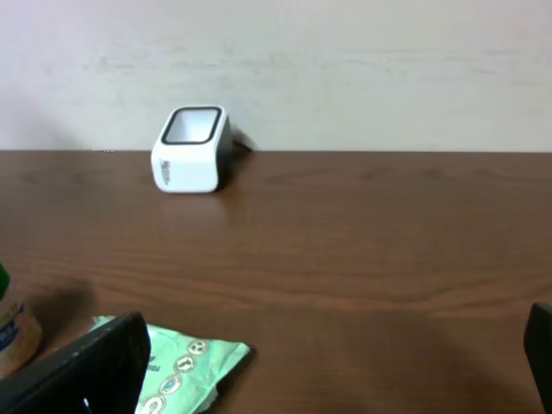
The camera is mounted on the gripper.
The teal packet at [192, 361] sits 0.197 metres from the gripper's fingertips.
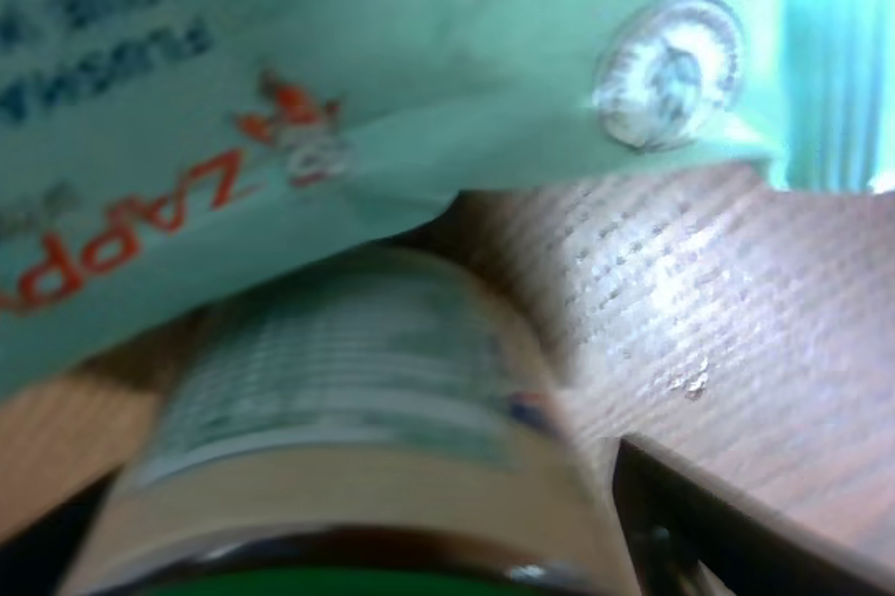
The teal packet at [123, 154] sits 0.068 metres from the gripper's fingertips.
